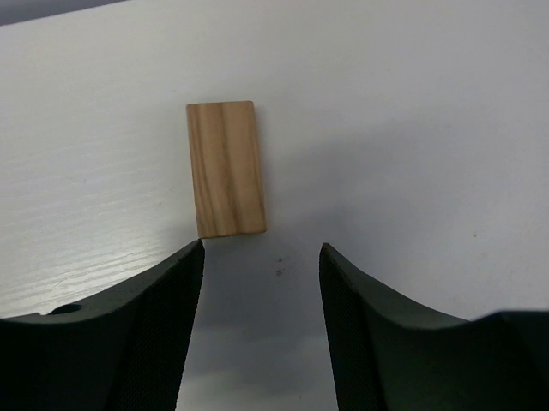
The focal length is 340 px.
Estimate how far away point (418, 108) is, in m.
0.178
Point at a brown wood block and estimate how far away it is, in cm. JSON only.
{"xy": [227, 181], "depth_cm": 15.0}
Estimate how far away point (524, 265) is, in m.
0.178
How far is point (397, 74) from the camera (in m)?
0.178
